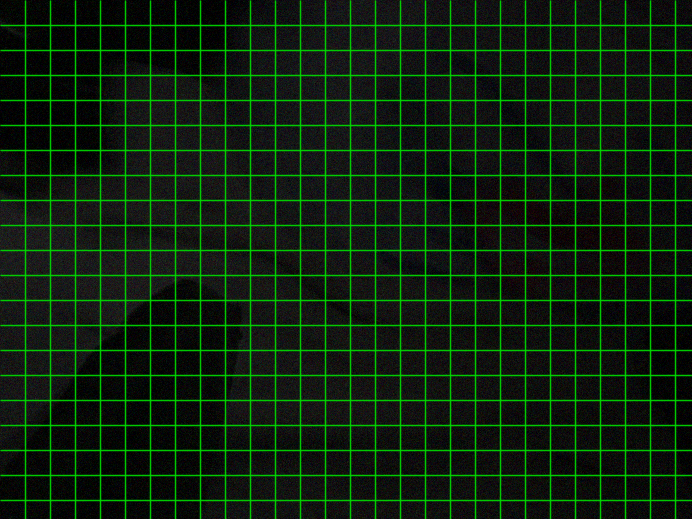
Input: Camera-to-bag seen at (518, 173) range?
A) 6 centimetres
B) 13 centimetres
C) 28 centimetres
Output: C
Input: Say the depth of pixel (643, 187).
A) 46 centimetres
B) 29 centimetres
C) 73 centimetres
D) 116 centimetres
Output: B
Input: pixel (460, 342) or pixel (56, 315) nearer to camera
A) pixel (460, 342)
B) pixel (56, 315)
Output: B
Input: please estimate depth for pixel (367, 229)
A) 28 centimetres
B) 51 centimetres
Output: A
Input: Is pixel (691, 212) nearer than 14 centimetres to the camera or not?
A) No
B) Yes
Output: A
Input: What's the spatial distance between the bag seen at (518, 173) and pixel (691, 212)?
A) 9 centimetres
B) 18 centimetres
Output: A
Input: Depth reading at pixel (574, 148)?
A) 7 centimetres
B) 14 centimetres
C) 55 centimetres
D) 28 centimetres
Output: D
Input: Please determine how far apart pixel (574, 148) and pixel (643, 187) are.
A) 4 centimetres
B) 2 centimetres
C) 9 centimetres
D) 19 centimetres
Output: A
